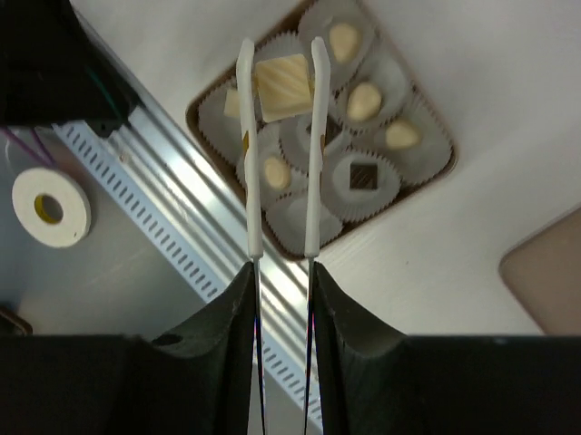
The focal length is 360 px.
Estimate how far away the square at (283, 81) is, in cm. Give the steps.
Real size ≈ 2.7 cm
Edge pixels: (279, 58), (289, 116)
Size in the image = √((289 − 279)² + (116 − 58)²) = 59 px
Distance from the camera = focal length × real size / size in the image = 360 × 2.7 / 59 = 16.5 cm
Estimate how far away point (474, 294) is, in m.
0.36
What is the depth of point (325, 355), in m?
0.09
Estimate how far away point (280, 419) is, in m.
0.47
